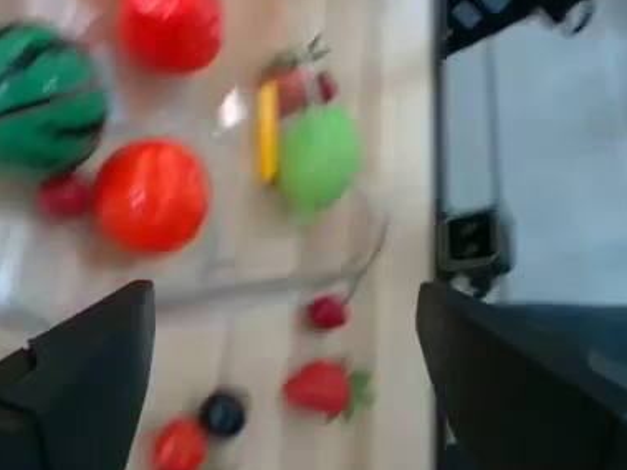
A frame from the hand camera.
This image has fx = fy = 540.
delta to the melon at x=28, y=95 (gripper frame): Left 3.4 in / up 1.1 in / forward 4.0 in
